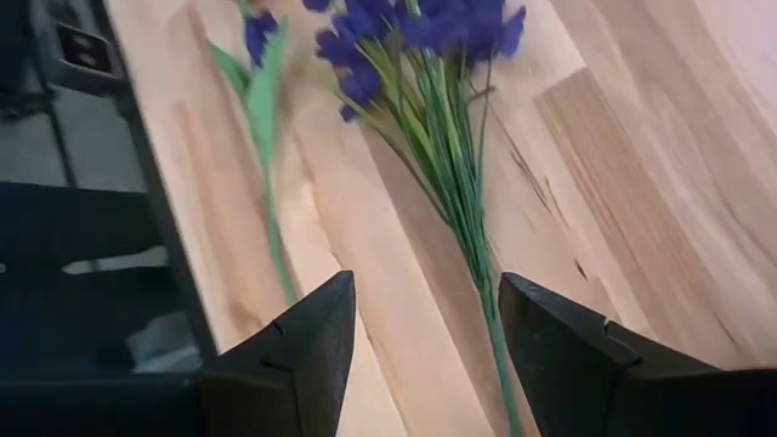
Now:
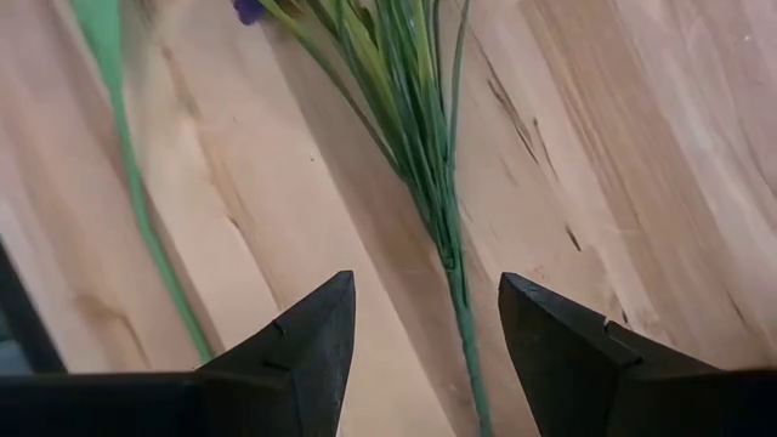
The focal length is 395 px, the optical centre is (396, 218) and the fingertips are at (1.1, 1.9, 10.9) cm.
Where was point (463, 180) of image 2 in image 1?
[494, 227]
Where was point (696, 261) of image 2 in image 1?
[686, 292]
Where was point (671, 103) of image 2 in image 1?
[655, 167]
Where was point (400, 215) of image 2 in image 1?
[448, 252]
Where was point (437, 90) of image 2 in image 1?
[469, 159]
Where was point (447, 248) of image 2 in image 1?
[477, 272]
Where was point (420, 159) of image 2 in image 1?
[457, 208]
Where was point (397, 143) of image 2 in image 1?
[442, 199]
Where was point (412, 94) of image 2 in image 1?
[451, 164]
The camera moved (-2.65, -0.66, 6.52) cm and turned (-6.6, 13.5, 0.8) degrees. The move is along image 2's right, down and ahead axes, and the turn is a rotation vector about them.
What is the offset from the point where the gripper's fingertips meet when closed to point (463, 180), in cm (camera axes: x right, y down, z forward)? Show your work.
Match in image 1: (494, 227)
Lens distortion: small
With the camera's turn undone = (494, 227) rotated by (6.6, -13.5, -0.8) degrees = (399, 181)
Disparity in x = 399 - 463 = -64 px
Pixels from centre = 399 - 396 = 3 px
Depth = (focal length · move right - pixels from centre · move ahead) / disparity = (395 · (-2.65) - 3 · 6.52) / (-64) = (-1046.75 - 19.56) / (-64) = -1066.31 / (-64) = 16.7 cm
Right of the camera = (x - centre x) · depth / focal length = (463 - 396) · 16.7 / 395 = 2.8 cm
Down from the camera = (y - centre y) · depth / focal length = (180 - 218) · 16.7 / 395 = -1.6 cm
From the fingertips = (right, down, depth) - fingertips = (2.8, -1.6, 16.7) - (1.1, 1.9, 10.9) = (1.7, -3.5, 5.8) cm
Between the fingers? no
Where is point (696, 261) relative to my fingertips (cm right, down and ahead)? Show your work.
Match in image 1: (686, 292)
Lens distortion: small
With the camera's turn undone = (686, 292) rotated by (6.6, -13.5, -0.8) degrees = (560, 236)
Disparity in x = 560 - 696 = -136 px
Pixels from centre = 560 - 396 = 164 px
Depth = (focal length · move right - pixels from centre · move ahead) / disparity = (395 · (-2.65) - 164 · 6.52) / (-136) = (-1046.75 - 1069.28) / (-136) = -2116.03 / (-136) = 15.6 cm
Right of the camera ≈ 12.0 cm
Down from the camera ≈ 1.7 cm
From the fingertips = (right, down, depth) - fingertips = (12.0, 1.7, 15.6) - (1.1, 1.9, 10.9) = (10.9, -0.2, 4.7) cm
Between the fingers? no
